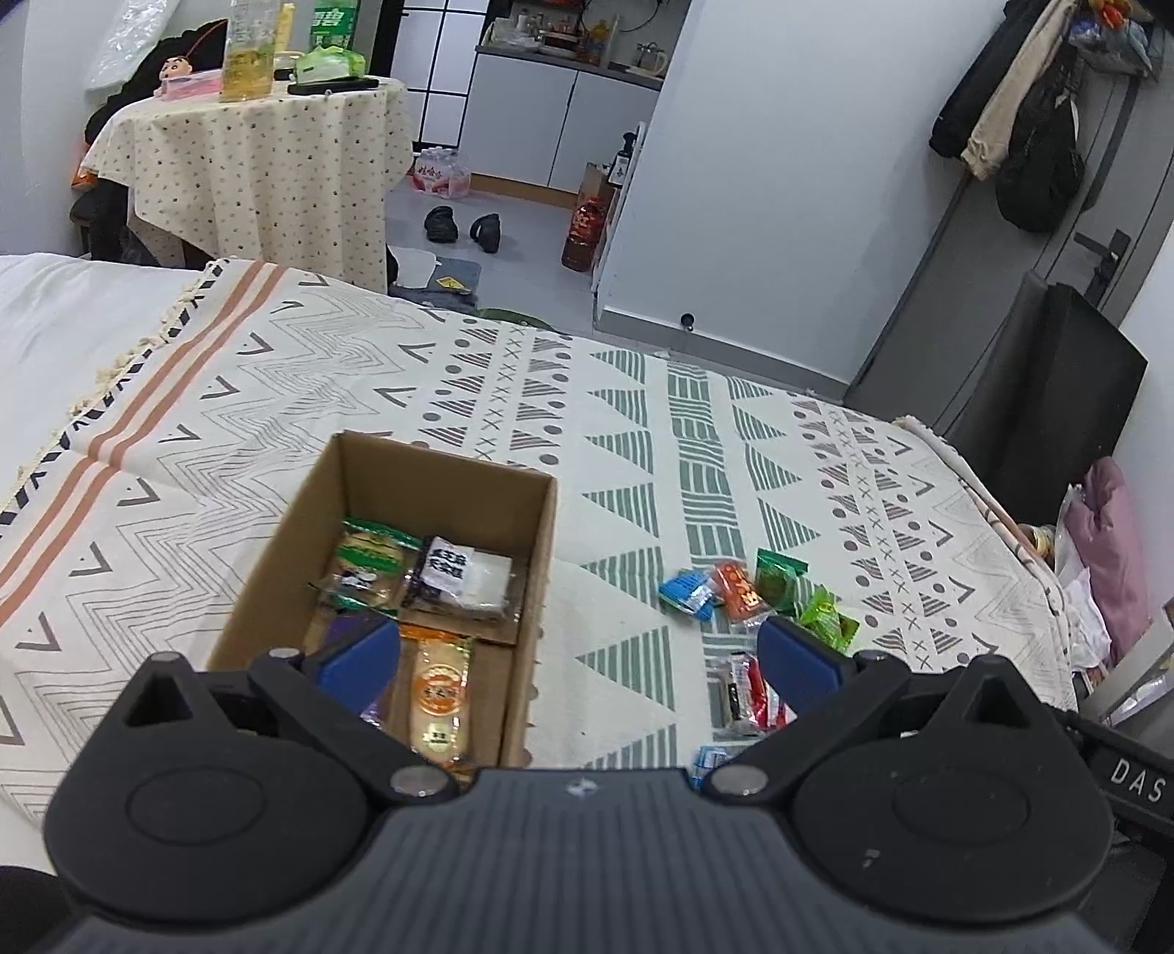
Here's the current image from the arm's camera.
Taking horizontal pixel position as a number rising toward the right, does the blue packet at column 687, row 591 score lower than the orange packet at column 439, row 694? -> no
Turning the picture 90 degrees clockwise into portrait, which half would hold the green packet at column 371, row 562, the top or bottom? -> top
If the image were rotated 180 degrees, which side of the green packet at column 371, row 562 would the bottle at column 580, row 224 be on, right or left? -> left
